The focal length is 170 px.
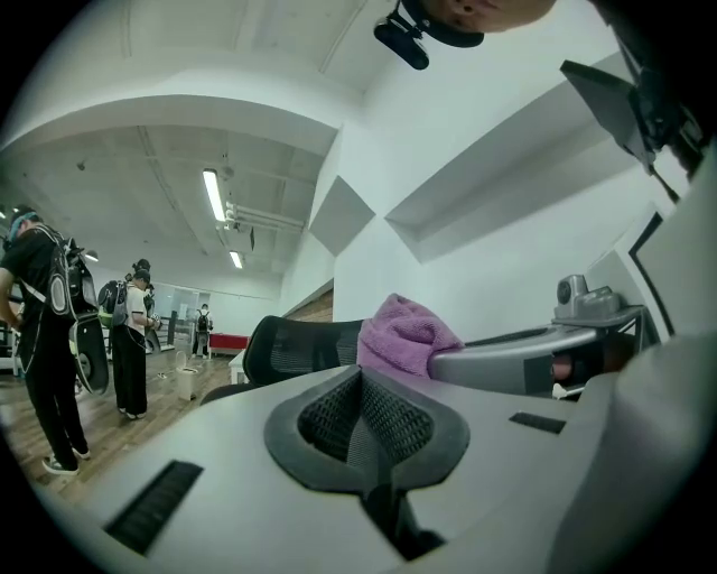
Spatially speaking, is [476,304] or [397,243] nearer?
[476,304]

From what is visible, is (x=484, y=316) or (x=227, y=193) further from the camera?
(x=227, y=193)

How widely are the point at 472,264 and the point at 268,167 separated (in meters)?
2.79

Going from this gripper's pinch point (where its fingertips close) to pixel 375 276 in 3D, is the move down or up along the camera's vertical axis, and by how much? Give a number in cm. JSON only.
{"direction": "up", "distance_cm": 9.2}

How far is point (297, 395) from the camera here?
0.07 metres

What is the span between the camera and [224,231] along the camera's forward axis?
2.75 metres

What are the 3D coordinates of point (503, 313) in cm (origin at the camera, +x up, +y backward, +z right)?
(-6.8, -36.4, 38.5)

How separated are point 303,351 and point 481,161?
2.194 ft

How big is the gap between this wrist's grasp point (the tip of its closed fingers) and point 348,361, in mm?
315

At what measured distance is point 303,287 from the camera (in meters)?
1.98

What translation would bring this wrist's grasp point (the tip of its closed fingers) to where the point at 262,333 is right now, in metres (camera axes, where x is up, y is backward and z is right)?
(-0.043, -0.212, -0.207)

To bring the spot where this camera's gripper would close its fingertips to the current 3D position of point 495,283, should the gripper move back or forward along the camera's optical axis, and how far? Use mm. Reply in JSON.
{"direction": "forward", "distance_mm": 282}

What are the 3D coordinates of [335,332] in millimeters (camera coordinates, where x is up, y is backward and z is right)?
(-121, -445, -60)

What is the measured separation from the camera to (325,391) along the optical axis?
7.8cm

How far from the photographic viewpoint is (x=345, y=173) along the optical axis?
1.904 feet

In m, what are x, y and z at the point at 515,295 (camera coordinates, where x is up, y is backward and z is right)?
(-0.020, -0.340, 0.404)

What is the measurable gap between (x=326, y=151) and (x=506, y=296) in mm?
1226

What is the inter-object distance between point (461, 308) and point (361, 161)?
2.301ft

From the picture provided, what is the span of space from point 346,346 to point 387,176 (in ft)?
2.16

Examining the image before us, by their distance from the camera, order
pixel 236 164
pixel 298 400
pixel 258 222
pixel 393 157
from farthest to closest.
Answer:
pixel 258 222
pixel 236 164
pixel 393 157
pixel 298 400

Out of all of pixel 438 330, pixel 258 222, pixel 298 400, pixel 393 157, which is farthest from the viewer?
pixel 258 222

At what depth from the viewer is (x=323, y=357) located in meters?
0.38

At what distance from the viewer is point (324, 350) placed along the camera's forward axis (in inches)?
15.48

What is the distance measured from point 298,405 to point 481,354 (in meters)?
0.10

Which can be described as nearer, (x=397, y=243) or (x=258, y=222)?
(x=397, y=243)

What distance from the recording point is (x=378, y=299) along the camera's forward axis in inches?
21.55

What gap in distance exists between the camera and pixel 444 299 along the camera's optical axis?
0.54 m
